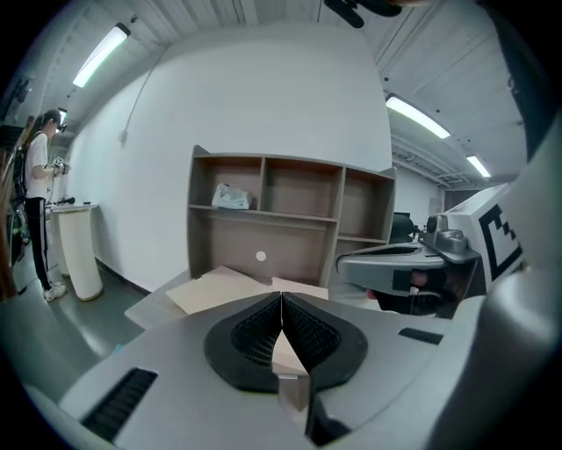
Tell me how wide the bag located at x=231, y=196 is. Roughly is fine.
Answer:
My estimate is 5 inches.
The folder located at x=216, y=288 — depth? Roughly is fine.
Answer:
The depth is 19 inches.
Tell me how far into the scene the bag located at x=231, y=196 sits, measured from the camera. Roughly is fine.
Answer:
Estimated at 19 inches.
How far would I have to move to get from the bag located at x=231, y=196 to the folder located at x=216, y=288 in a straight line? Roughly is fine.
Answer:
Estimated: 15 inches.
